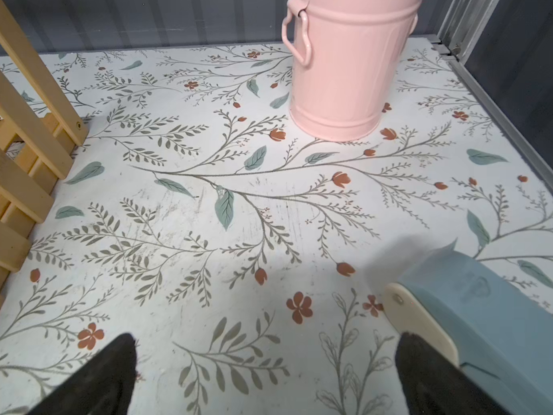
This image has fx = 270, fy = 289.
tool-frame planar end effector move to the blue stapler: 0.110 meters right, 0.020 meters down
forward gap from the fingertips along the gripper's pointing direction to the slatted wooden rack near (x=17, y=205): 0.099 meters
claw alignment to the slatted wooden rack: 0.177 meters left, 0.002 meters up
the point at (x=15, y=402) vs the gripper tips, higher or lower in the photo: lower
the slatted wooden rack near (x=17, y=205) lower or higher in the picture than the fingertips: higher
